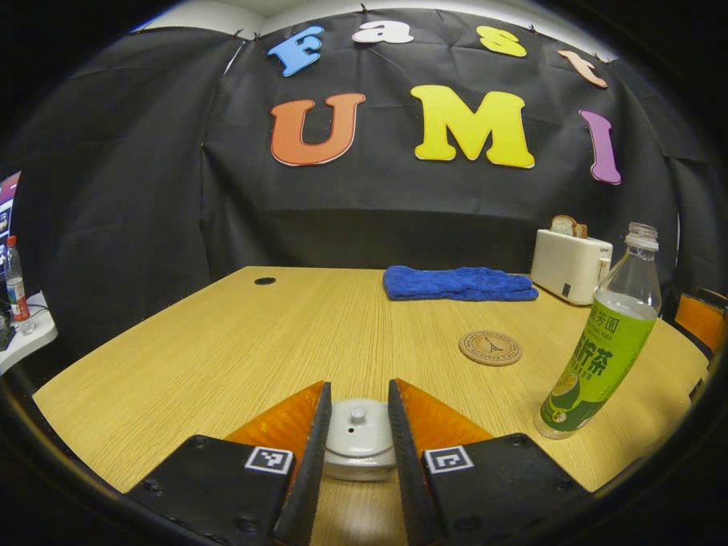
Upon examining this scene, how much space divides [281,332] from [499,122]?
787mm

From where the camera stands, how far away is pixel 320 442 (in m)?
0.086

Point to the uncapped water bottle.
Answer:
(602,348)

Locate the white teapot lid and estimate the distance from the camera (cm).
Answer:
(357, 427), 11.1 cm

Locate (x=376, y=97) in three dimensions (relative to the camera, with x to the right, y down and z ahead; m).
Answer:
(0.042, -0.586, 0.583)

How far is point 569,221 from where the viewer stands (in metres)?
0.440

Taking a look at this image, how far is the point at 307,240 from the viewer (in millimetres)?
719

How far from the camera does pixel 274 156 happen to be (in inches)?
26.85

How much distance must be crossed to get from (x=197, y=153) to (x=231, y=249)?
44.7 cm

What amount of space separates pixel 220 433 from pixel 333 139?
0.770 metres

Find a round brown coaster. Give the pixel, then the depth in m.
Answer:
[491, 348], 0.293 m

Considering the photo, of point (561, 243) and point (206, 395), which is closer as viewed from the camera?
point (206, 395)

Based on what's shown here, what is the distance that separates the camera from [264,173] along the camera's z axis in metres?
0.698

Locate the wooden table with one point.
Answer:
(231, 348)

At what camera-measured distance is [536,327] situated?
34.5cm

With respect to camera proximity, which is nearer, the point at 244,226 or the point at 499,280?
the point at 499,280

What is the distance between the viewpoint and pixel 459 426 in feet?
0.279

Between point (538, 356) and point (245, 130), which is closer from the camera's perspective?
point (538, 356)

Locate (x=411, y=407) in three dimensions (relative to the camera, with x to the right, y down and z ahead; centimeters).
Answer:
(2.5, 7.6, 11.1)

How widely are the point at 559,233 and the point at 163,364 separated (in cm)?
80.2

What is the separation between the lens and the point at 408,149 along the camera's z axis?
60.5 cm

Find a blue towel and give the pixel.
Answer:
(459,283)
